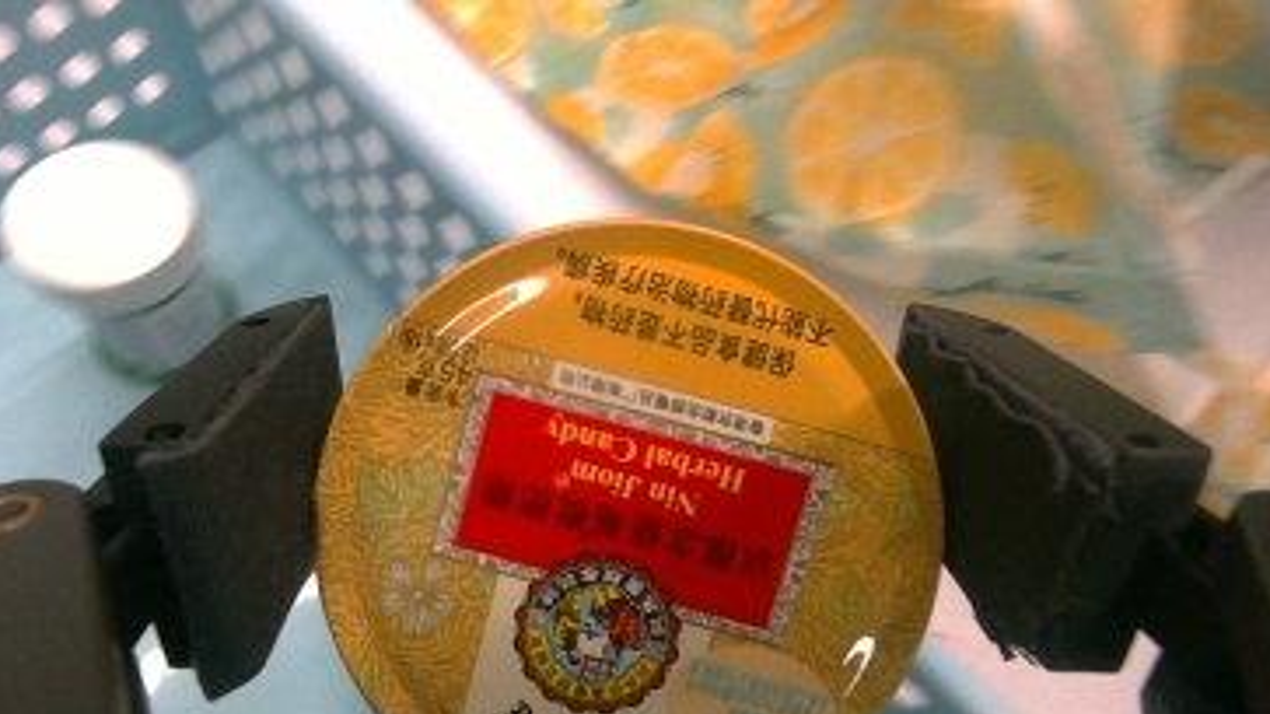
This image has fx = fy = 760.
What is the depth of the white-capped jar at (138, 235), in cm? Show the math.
Actual size ≈ 3.9 cm
Endpoints: (71, 303), (192, 182)
Size in pixels = √((192 - 71)² + (303 - 182)²) = 171 px
Depth = focal length × actual size / size in pixels = 760 × 3.9 / 171 = 17.3 cm
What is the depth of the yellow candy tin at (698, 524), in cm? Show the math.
Actual size ≈ 6.3 cm
Endpoints: (318, 539), (940, 516)
Size in pixels = √((940 - 318)² + (539 - 516)²) = 622 px
Depth = focal length × actual size / size in pixels = 760 × 6.3 / 622 = 7.7 cm
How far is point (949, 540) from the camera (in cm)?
8.3
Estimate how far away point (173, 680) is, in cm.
19.1
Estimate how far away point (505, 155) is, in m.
0.27
